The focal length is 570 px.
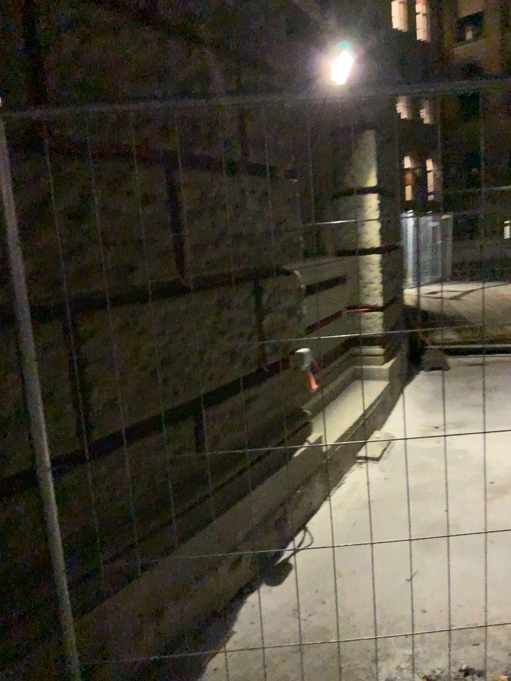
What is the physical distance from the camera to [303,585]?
2533mm

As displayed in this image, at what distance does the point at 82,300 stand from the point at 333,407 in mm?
2613

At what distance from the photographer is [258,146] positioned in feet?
9.52

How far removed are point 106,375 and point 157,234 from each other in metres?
0.56

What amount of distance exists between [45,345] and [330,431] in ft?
7.88

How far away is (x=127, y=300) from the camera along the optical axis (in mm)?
2146

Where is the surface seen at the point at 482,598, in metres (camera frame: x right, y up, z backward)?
(0.97, -1.14, -2.43)

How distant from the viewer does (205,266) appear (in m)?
2.44

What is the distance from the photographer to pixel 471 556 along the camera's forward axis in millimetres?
2699

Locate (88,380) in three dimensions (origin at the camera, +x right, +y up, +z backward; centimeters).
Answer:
(-56, -16, -191)

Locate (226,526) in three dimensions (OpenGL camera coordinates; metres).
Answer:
(-0.13, -0.90, -2.63)

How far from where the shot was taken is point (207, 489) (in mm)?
1841

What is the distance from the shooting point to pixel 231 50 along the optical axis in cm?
263

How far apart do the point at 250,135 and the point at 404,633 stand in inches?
91.8

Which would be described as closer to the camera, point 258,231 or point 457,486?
point 258,231

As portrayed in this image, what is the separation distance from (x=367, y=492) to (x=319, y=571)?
0.52 m

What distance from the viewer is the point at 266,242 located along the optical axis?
2898 mm

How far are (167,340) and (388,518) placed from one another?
1739 mm

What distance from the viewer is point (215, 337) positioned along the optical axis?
2.53 meters
